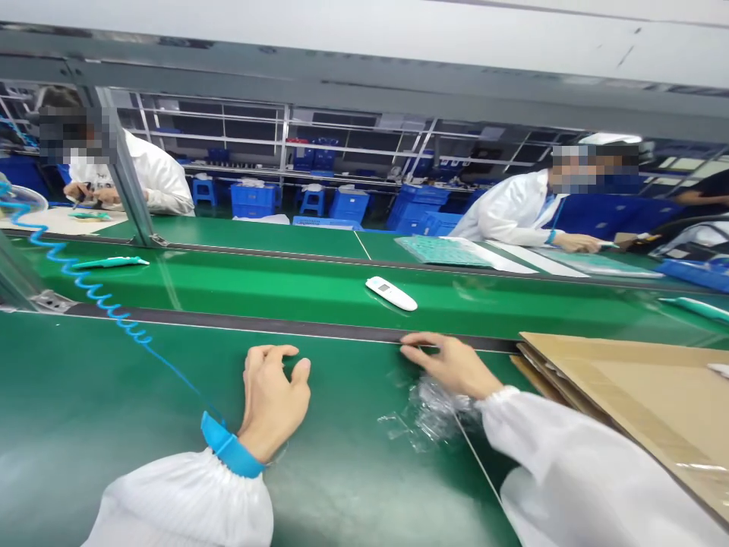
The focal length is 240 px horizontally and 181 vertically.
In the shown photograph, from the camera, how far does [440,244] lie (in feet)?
3.287

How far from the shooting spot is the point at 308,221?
2.096 m

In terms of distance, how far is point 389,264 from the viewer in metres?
0.891

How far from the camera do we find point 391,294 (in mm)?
570

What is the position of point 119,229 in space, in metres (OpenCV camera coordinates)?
(-0.795, -0.193, 0.585)

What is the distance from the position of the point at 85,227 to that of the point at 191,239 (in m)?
0.458

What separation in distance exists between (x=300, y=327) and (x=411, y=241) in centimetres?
69.2

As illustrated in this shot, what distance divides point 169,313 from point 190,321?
0.055 m

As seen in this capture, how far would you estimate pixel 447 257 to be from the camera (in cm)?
86.7

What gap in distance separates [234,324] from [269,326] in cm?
6.3

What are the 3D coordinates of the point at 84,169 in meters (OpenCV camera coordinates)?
(-1.044, -0.532, 0.635)

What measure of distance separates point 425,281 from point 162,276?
134.3 cm

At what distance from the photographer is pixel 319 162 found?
5319 millimetres

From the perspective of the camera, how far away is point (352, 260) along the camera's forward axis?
2.832 feet

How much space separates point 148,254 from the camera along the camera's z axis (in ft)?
1.867

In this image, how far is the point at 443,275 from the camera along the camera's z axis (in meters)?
1.562

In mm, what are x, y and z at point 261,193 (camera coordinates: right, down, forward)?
(-1245, -1327, 2692)
